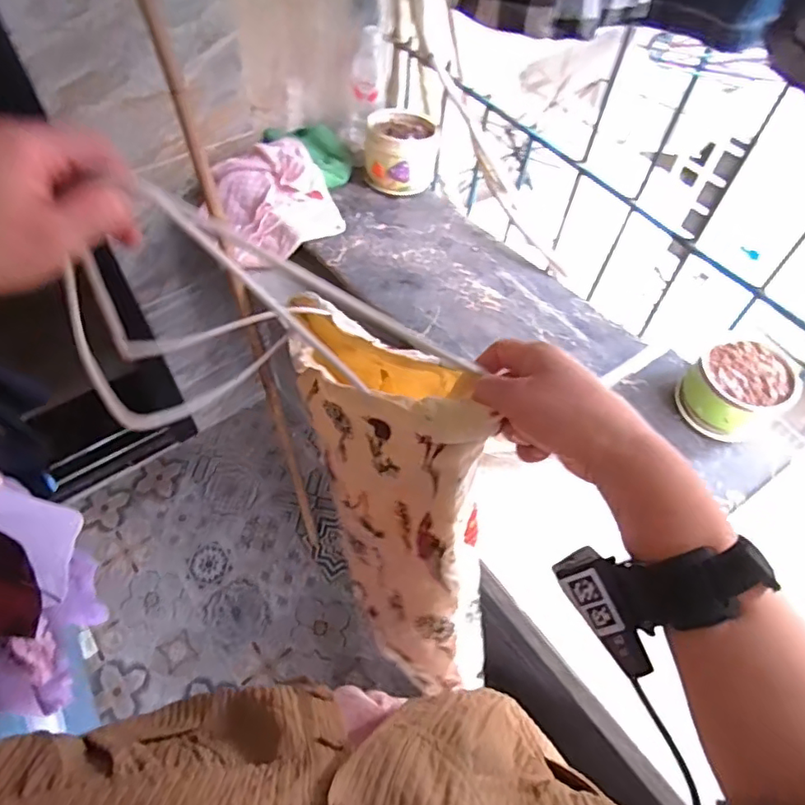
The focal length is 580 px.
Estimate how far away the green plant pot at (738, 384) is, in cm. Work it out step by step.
Opposite edges: (693, 429), (781, 353)
Actual size ≈ 16.7 cm
Size in pixels = √((781 − 693)² + (429 − 353)²) = 116 px
Depth = focal length × actual size / size in pixels = 580 × 16.7 / 116 = 83.5 cm
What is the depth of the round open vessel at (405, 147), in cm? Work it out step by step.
Opposite edges: (400, 109), (400, 196)
Actual size ≈ 17.4 cm
Size in pixels = 196 − 109 = 87 px
Depth = focal length × actual size / size in pixels = 580 × 17.4 / 87 = 116.0 cm
